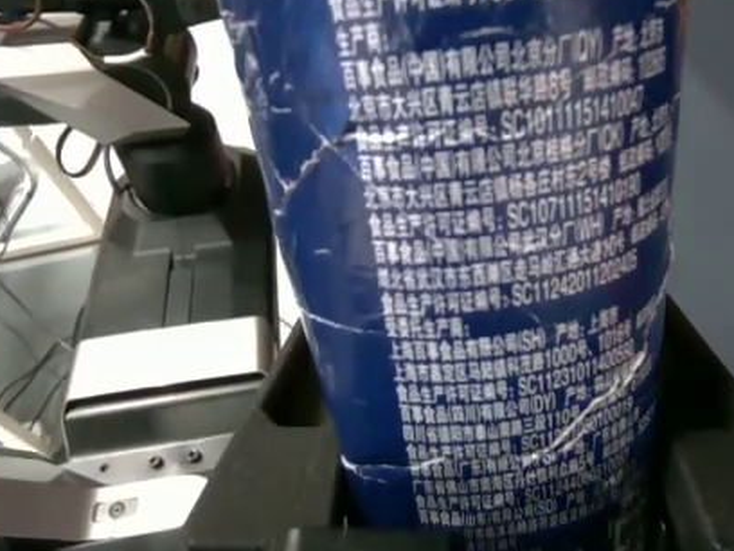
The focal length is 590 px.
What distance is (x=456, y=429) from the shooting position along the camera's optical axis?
2.70 inches

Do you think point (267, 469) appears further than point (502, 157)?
Yes

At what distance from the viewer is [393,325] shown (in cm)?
6.5

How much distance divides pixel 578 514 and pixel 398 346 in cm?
3.4

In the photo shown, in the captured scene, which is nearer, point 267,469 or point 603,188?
point 603,188

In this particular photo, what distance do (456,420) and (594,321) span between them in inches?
0.77

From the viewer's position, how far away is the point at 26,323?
163.3 cm

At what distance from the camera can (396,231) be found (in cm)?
6.0

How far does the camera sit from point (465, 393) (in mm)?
66

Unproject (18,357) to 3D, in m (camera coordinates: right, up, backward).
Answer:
(-0.850, -0.201, -1.560)

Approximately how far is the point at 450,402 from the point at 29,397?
1.630 m

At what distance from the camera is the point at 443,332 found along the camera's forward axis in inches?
2.51

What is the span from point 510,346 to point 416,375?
1.1 centimetres

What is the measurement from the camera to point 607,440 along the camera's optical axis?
7.1 cm

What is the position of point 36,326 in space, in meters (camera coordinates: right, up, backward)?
(-0.837, -0.131, -1.615)

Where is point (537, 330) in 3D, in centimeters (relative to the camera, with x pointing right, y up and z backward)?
(1.9, -0.6, -6.3)

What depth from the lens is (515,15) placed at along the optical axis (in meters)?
0.051

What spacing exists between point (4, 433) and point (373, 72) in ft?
4.625

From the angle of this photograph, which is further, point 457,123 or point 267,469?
point 267,469

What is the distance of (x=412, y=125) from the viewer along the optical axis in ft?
0.182

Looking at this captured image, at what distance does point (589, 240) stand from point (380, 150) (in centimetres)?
2.4
